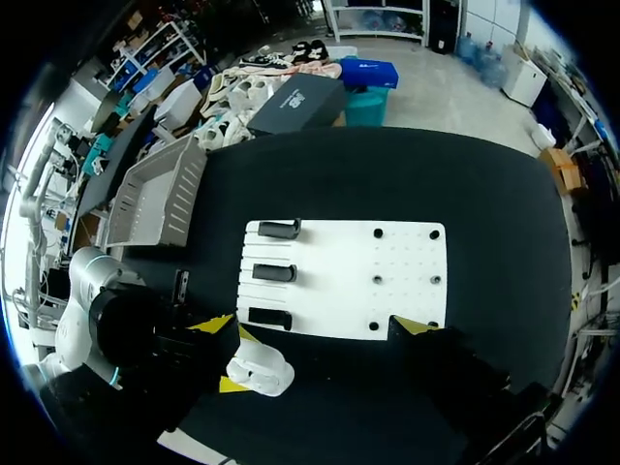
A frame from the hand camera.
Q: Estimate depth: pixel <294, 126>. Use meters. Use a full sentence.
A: From the lens, pixel <294, 126> is about 0.532 m away.
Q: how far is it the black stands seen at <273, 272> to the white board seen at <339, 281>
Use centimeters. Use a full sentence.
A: In the real scene, the black stands seen at <273, 272> and the white board seen at <339, 281> are separated by 8.7 cm, point to point.
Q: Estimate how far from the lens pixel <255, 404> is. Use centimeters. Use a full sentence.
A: The z-distance from the camera to pixel <255, 404> is 25.0 cm.
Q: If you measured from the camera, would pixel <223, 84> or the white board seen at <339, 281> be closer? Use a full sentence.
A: Of pixel <223, 84> and the white board seen at <339, 281>, the lower depth value goes to the white board seen at <339, 281>.
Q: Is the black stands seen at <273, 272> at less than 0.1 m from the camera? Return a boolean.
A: false
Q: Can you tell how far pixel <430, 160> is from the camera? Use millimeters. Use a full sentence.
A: The camera sees pixel <430, 160> at a depth of 281 mm.
